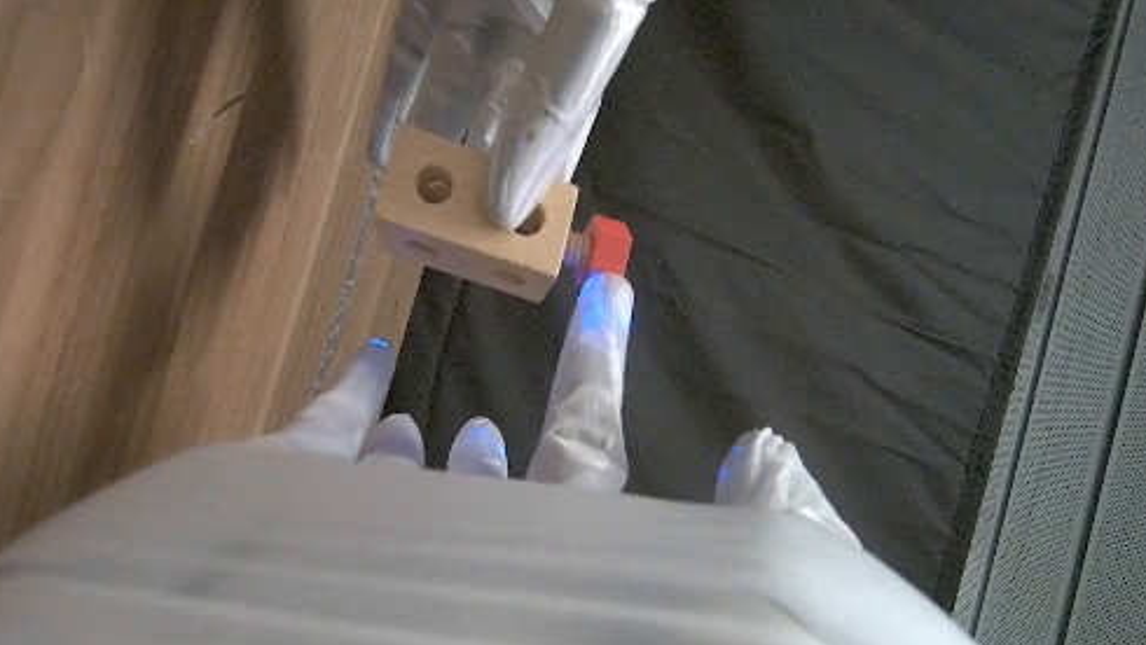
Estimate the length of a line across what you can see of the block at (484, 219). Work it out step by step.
True size ≈ 5.2 cm
Opposite edges: (383, 185), (565, 246)
Size in the image = √((565 - 383)² + (246 - 185)²) = 192 px
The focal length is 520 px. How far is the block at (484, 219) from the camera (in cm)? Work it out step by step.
Depth = focal length × true size / size in the image = 520 × 5.2 / 192 = 14.1 cm
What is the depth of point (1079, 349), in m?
1.169
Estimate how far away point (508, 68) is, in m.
0.183
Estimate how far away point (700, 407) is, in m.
0.684
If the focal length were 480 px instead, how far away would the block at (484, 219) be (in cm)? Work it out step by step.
Depth = focal length × true size / size in the image = 480 × 5.2 / 192 = 13.0 cm
